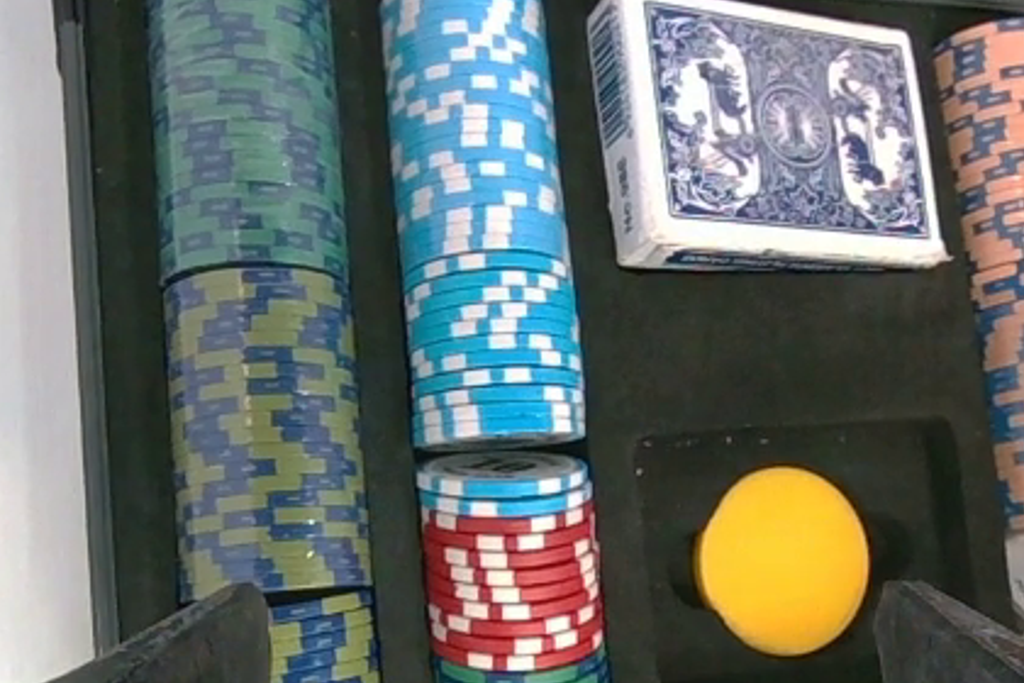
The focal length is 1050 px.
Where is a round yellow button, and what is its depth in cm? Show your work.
Location: (783, 540)
Edge pixels: (724, 498), (848, 622)
Span in the image = √((848 - 724)² + (622 - 498)²) = 175 px
Real span ≈ 4.8 cm
Depth = focal length · real span / span in the image = 1050 · 4.8 / 175 = 28.8 cm
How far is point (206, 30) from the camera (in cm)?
21.7
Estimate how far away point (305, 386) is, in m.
0.215
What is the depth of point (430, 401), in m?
0.229
